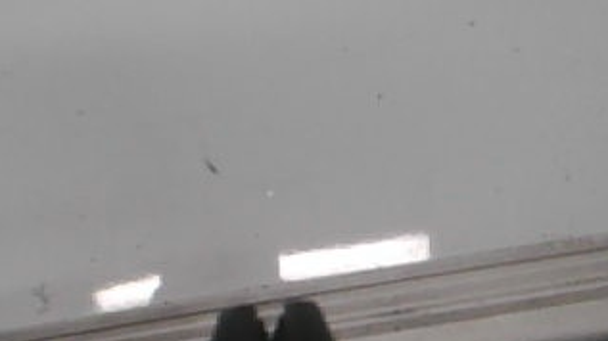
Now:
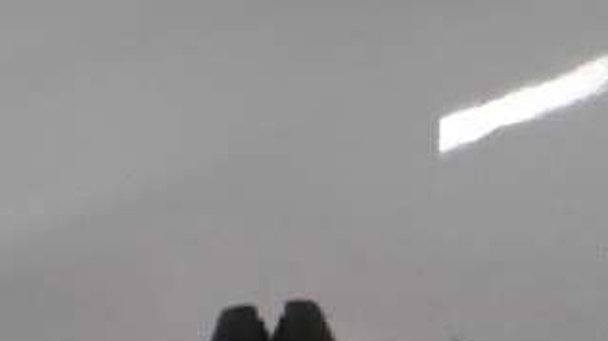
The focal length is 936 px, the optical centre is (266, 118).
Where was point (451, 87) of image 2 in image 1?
out of view
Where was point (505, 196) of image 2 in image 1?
[292, 42]
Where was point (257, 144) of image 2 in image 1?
out of view
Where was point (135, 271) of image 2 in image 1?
out of view
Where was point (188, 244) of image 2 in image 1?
out of view
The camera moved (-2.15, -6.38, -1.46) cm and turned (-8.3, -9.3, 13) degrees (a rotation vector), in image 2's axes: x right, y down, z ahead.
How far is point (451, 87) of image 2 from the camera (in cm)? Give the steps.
Match in image 1: out of view, so can't triangulate
Depth by eye ≈ 20.0 cm
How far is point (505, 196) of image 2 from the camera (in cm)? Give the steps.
Match in image 1: (292, 42)
Lens distortion: small
Corrected for the turn = (292, 42) rotated by (8.3, 9.3, -13) degrees = (413, -120)
Parallax in y = -120 - 196 = -316 px
Pixels from centre = -120 - 118 = -238 px
Depth = (focal length · move down - pixels from centre · move ahead) / parallax = (936 · (-6.38) - (-238) · (-1.46)) / (-316) = (-5971.68 - 347.48) / (-316) = -6319.16 / (-316) = 20.0 cm
